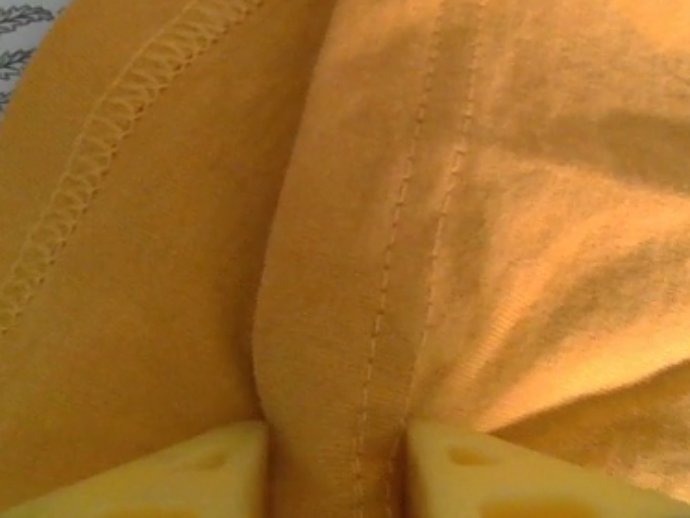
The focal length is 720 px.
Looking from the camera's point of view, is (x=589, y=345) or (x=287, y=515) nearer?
(x=287, y=515)

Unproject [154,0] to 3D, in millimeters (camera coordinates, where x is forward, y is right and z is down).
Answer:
(103, -28, -38)

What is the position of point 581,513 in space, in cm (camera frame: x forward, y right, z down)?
(7.4, 2.3, 2.5)

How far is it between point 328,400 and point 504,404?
36 mm

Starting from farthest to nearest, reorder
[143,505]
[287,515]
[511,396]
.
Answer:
1. [511,396]
2. [287,515]
3. [143,505]

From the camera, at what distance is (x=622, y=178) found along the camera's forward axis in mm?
125

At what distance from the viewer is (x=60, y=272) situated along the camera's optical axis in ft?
0.342

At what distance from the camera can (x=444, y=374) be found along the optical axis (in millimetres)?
113

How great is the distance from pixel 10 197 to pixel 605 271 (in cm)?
9.6

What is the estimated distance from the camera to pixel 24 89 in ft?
0.331

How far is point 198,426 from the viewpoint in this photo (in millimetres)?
110

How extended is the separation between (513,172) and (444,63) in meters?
0.022

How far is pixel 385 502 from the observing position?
0.096m

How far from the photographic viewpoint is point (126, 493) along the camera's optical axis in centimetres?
7.5

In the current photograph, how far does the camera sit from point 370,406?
0.098 metres

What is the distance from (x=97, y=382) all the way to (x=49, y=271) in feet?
0.058

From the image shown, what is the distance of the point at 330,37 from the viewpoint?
0.103 m

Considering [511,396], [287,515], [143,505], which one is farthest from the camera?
[511,396]

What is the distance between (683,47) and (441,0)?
0.180 feet

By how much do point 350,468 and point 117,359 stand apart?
0.125ft

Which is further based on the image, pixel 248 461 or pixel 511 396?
pixel 511 396

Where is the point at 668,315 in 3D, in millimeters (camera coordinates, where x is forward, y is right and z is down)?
(131, 57, 10)

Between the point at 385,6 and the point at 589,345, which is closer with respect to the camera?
the point at 385,6
